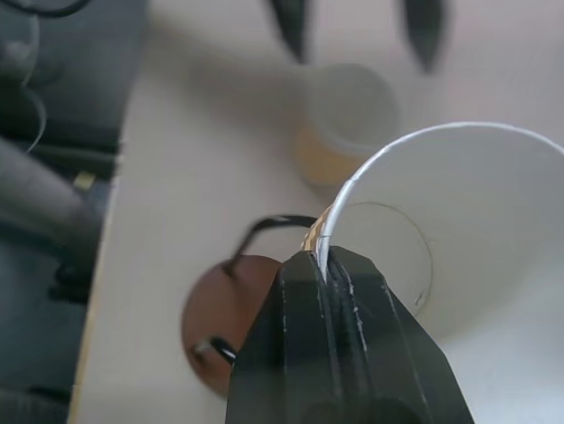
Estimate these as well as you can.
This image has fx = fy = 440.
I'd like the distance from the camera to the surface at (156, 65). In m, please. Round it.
0.38 metres
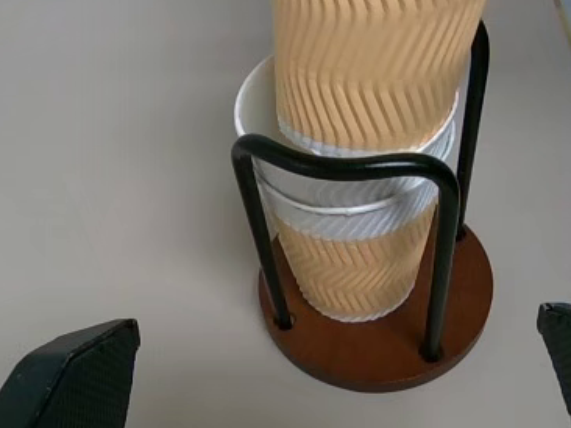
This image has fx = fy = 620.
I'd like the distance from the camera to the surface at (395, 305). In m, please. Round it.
0.25 metres
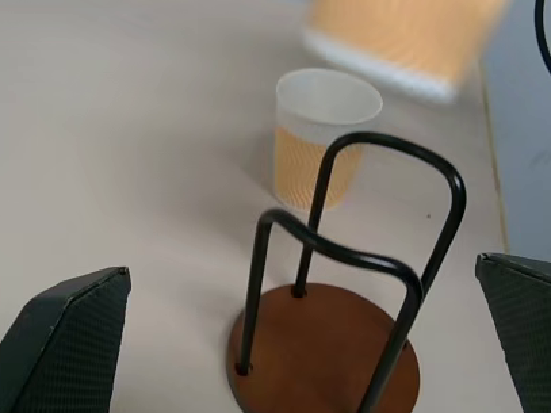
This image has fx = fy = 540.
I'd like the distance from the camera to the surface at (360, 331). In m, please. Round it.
0.30 metres
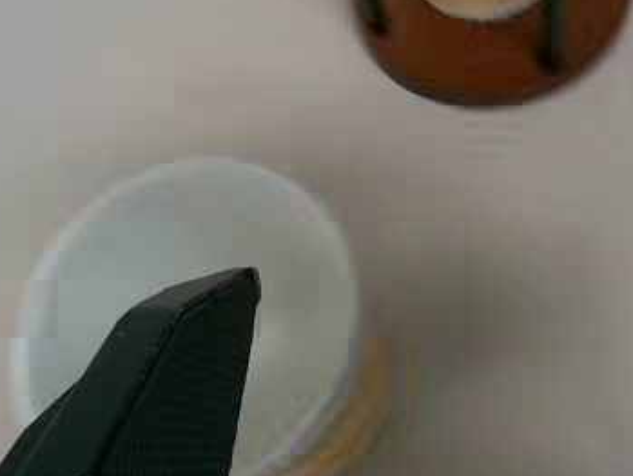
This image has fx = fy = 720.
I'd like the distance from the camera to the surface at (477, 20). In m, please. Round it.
0.25 metres
